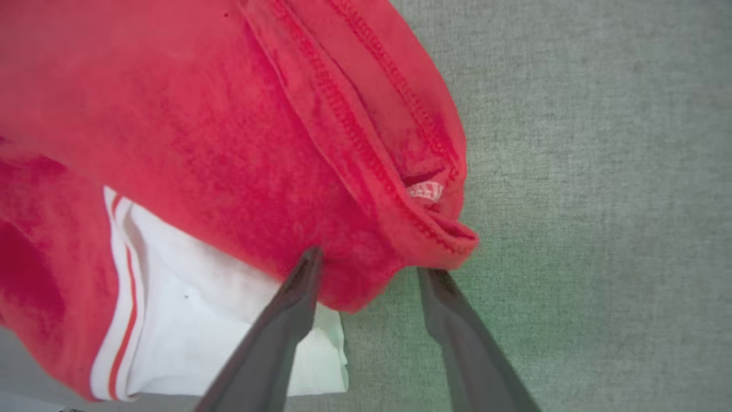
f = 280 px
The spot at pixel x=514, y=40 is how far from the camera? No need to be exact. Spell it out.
Ten centimetres
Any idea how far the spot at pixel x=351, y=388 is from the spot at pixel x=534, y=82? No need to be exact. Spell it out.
Fourteen centimetres
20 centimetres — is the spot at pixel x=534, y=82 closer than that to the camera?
Yes
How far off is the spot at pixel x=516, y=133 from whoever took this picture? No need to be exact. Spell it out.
Eleven centimetres
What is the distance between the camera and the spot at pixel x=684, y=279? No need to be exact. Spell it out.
Ten centimetres
